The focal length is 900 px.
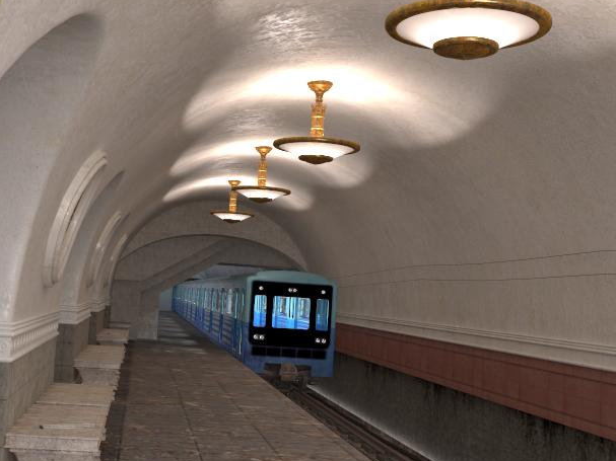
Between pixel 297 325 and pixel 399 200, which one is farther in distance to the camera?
pixel 297 325

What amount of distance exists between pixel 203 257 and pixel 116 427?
54.5ft

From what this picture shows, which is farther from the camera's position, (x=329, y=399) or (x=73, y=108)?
(x=329, y=399)

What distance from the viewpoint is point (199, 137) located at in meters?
12.7

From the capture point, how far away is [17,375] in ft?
20.2

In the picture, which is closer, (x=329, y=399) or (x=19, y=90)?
(x=19, y=90)

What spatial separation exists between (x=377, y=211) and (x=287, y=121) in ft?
12.0

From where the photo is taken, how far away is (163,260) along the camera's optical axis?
25.1 meters

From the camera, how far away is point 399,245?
15936 mm

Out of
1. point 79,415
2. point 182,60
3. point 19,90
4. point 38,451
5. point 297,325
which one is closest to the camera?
point 19,90

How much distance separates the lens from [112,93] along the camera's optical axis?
6139 mm

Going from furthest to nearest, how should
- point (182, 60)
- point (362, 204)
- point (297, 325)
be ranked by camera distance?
point (297, 325) → point (362, 204) → point (182, 60)

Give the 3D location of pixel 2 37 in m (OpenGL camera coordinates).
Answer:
(-1.10, 0.70, -3.15)

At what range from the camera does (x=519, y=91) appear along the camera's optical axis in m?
8.76

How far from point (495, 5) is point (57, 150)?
2.78 metres

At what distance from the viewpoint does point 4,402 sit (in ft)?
18.6

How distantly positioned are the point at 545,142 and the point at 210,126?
15.3ft

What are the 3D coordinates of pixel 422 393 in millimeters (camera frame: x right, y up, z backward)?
(1925, -2765, -15537)

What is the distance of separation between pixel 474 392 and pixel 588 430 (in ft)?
10.7

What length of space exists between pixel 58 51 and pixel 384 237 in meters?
12.1

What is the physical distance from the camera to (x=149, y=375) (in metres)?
15.5

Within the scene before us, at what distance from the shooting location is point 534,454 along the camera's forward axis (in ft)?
36.8

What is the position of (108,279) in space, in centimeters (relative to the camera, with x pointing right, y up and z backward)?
(-423, -103, -1880)
